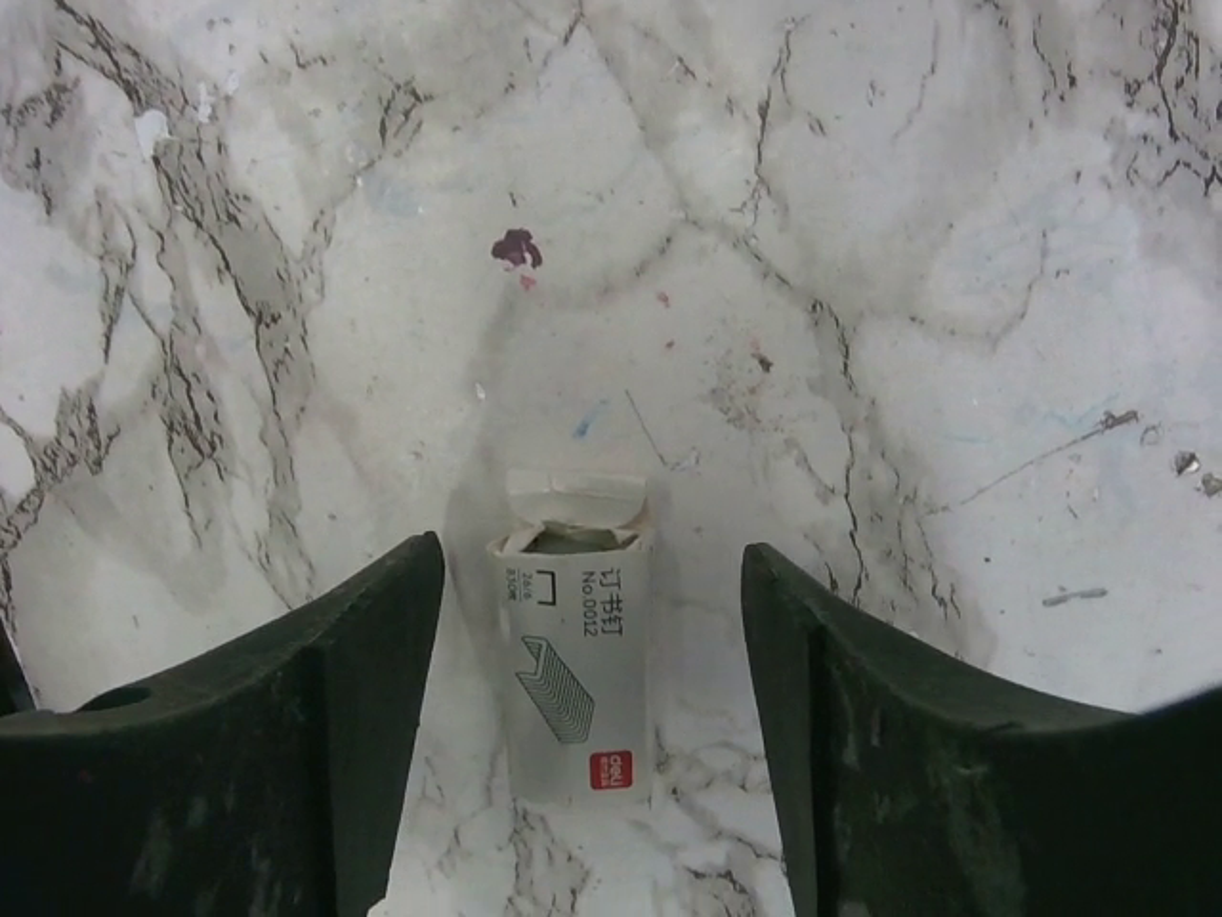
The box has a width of 1.1in.
